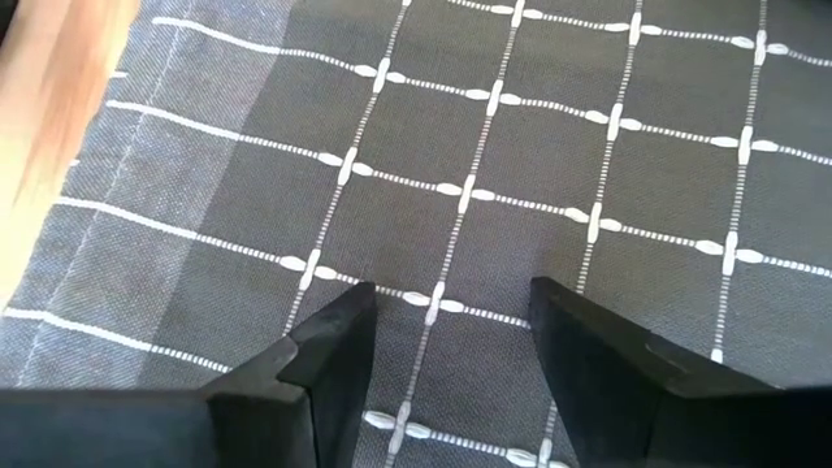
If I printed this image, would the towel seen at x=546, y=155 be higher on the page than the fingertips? yes
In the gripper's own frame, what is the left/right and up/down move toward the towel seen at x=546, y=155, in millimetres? right by 27, up by 35
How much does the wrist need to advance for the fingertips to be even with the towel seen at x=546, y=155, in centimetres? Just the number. 2.4
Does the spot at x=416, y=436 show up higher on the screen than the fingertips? no
